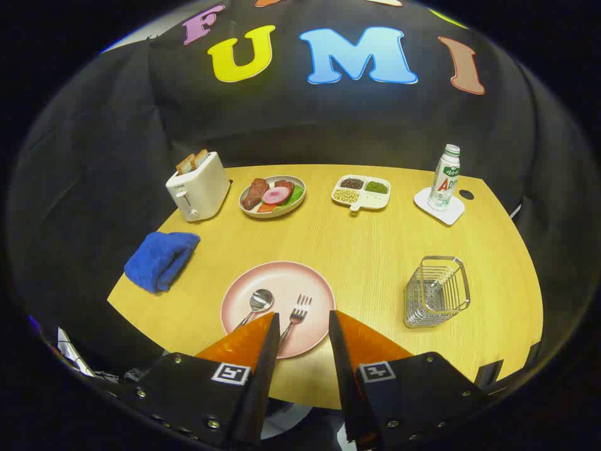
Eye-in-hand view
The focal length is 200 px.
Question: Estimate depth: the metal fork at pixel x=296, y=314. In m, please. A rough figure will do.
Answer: 0.31 meters

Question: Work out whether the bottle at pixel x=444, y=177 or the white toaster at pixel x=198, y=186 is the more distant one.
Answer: The white toaster

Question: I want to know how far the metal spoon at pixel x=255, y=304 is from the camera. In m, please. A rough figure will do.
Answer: 0.33 meters

